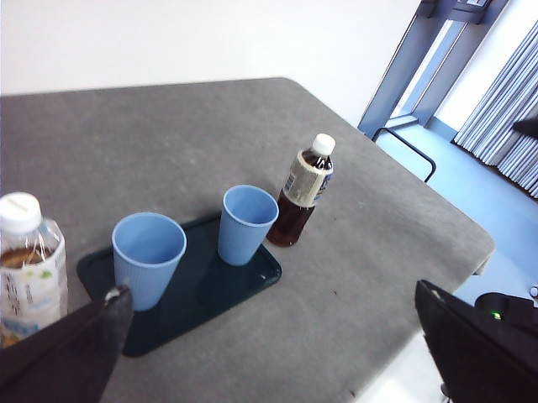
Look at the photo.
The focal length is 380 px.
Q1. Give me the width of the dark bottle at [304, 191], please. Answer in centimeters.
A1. About 5.7 centimeters.

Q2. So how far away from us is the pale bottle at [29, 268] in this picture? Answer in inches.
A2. Roughly 12.5 inches.

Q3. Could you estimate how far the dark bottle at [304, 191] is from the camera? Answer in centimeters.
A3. The dark bottle at [304, 191] sits about 57.5 centimeters away.

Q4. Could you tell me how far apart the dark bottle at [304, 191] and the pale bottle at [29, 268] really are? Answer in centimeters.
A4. 36.5 centimeters

